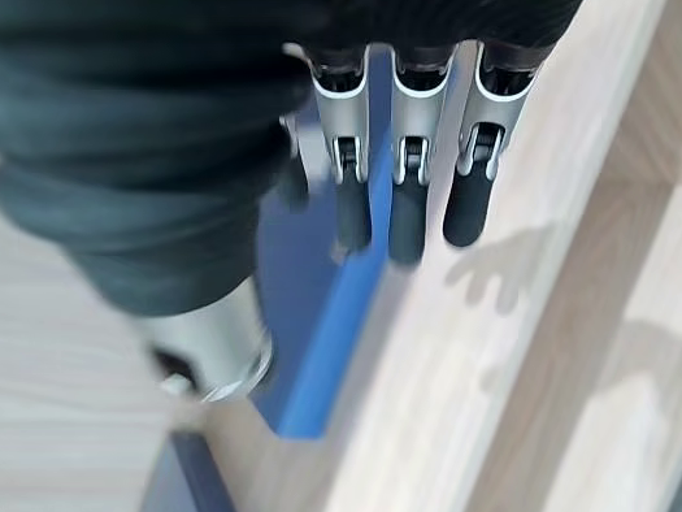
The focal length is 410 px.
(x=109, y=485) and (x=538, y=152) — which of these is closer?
(x=538, y=152)

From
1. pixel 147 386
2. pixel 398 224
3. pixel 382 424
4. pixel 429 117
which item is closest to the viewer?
pixel 429 117

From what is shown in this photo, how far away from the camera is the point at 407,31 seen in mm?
77

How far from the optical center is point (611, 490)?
482 millimetres

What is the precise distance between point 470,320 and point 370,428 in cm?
11.0

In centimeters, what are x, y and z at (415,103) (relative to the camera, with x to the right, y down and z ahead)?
(2.1, -4.4, 12.0)

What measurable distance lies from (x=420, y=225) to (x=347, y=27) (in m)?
0.084

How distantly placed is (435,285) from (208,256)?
240 mm

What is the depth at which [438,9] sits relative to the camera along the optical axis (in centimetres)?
7.1

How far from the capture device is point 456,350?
0.262 metres

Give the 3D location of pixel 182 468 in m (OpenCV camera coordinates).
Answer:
(-0.167, 0.223, 0.427)

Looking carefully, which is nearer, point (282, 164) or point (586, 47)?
point (282, 164)

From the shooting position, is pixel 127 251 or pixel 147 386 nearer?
pixel 127 251

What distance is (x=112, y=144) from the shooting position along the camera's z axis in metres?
0.046

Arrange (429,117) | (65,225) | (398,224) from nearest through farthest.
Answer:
(65,225) < (429,117) < (398,224)

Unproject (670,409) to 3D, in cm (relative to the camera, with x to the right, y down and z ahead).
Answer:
(36.6, 17.1, 46.2)

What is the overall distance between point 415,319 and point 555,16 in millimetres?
234

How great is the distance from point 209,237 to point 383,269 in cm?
26.8

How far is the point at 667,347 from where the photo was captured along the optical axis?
47.8 centimetres

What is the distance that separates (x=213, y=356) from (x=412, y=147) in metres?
0.090

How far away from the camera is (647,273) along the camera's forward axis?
507 millimetres

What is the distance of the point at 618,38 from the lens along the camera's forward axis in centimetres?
23.4

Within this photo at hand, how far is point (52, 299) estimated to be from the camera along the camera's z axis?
0.378 m
